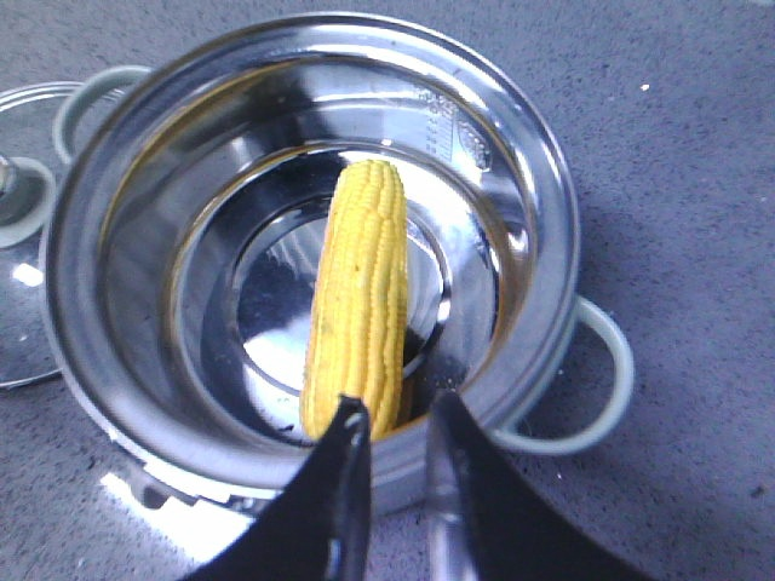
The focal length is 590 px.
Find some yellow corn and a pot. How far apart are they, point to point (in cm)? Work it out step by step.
Yellow corn: at (356, 292), depth ≈ 27.7 cm
Pot: at (539, 171), depth ≈ 26.6 cm
Difference across the image ≈ 9.9 cm
Depth difference = 27.7 − 26.6 = 1.1 cm
Straight-line distance = √(difference across the image² + depth difference²) = √(9.9² + 1.1²) = 10.0 cm
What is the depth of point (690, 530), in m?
0.326
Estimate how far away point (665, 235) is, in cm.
39.5
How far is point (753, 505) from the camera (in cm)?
32.8
